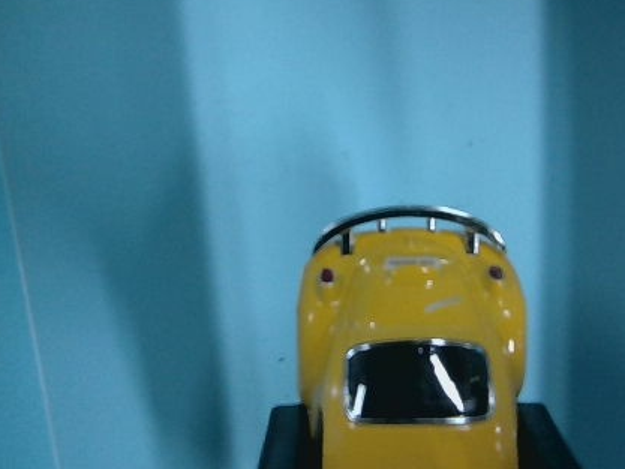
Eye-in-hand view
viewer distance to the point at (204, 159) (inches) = 8.0
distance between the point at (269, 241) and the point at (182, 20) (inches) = 2.7
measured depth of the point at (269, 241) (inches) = 8.3
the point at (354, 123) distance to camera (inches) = 7.7
